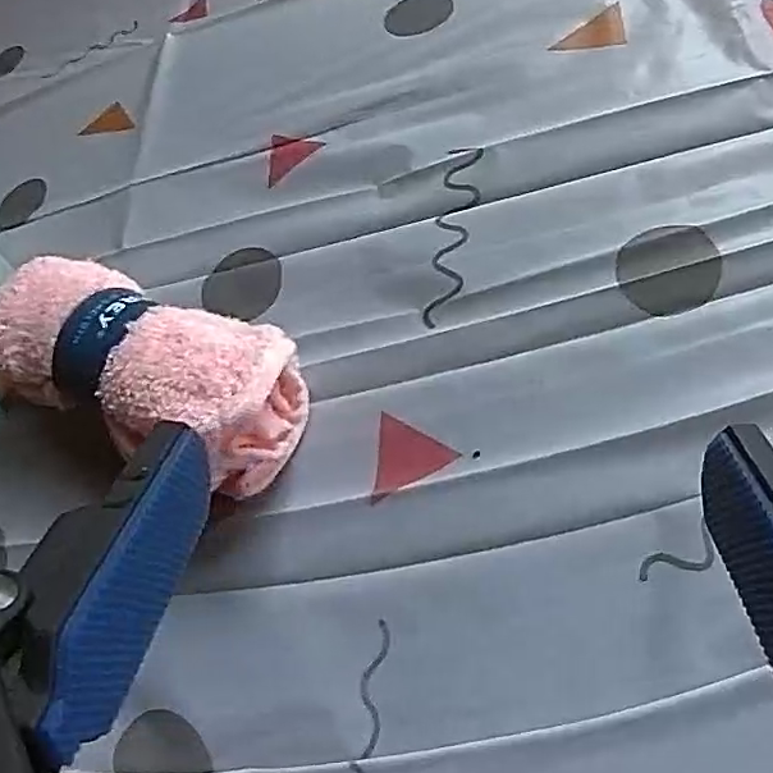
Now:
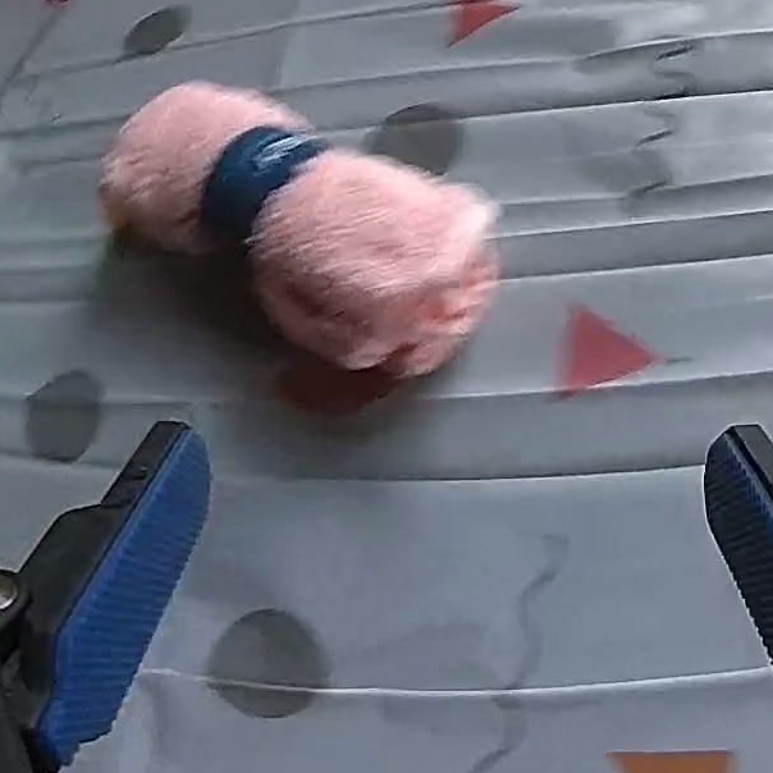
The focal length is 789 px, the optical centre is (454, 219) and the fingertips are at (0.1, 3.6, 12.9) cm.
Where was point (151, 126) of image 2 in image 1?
[12, 299]
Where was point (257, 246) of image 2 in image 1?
[105, 397]
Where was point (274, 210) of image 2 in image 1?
[114, 366]
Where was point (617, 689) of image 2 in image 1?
[456, 751]
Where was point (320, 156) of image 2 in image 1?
[147, 314]
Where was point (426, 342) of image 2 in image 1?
[253, 466]
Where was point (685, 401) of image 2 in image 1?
[494, 487]
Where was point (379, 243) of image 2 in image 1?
[196, 386]
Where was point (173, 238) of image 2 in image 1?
[42, 398]
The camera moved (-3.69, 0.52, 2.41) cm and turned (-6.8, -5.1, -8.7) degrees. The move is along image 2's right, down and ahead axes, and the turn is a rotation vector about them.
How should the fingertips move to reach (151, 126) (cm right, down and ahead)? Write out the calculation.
Match in image 1: (12, 299)
Lens distortion: too large to triangulate
Estimated depth: about 22.1 cm
Right of the camera: about -9.0 cm
Down from the camera: about -2.8 cm
Offset = (right, down, depth) - fingertips = (-9.0, -2.8, 22.1) - (0.1, 3.6, 12.9) = (-9.1, -6.4, 9.2) cm
Is that point where the fingertips would close? no
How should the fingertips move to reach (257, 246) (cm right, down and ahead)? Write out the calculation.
Match in image 1: (105, 397)
Lens distortion: too large to triangulate
Estimated depth: about 19.1 cm
Right of the camera = (x - centre x) * depth / focal length = (257 - 454) * 19.1 / 789 = -4.8 cm
Down from the camera = (y - centre y) * depth / focal length = (246 - 219) * 19.1 / 789 = 0.7 cm
Offset = (right, down, depth) - fingertips = (-4.8, 0.7, 19.1) - (0.1, 3.6, 12.9) = (-4.9, -2.9, 6.2) cm
Is that point where the fingertips would close? no
